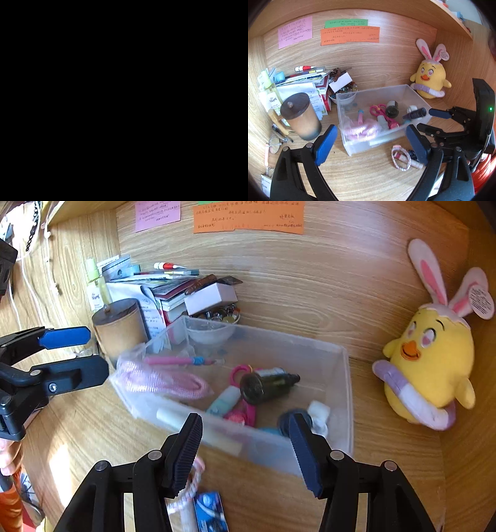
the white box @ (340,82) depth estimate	29 centimetres
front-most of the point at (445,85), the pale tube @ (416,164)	the pale tube @ (416,164)
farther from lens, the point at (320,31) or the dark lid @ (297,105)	the point at (320,31)
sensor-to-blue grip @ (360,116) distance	22 centimetres
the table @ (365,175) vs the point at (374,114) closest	the table @ (365,175)
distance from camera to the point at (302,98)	19 centimetres
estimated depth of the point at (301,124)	17 centimetres
